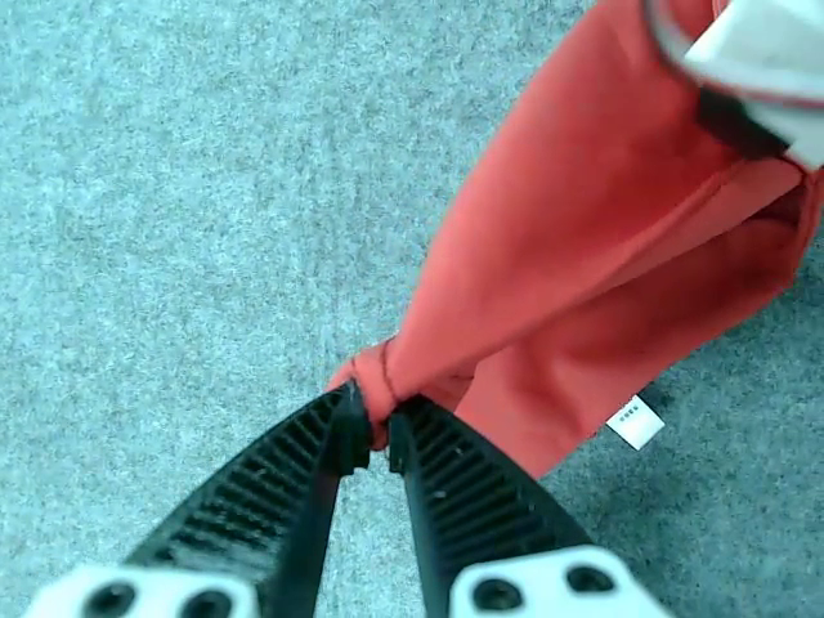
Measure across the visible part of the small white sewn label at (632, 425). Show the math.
Real size: about 1.6 cm
Edge pixels: (621, 438), (650, 408)
Size in the image = sqrt((650 - 621)^2 + (438 - 408)^2) = 42 px
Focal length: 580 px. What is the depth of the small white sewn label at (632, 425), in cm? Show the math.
Distance = focal length * real size / size in the image = 580 * 1.6 / 42 = 22.1 cm
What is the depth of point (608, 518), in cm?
23.1
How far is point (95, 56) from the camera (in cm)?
30.4
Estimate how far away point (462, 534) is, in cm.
8.6
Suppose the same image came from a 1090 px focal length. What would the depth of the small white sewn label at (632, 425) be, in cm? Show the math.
Distance = focal length * real size / size in the image = 1090 * 1.6 / 42 = 41.5 cm
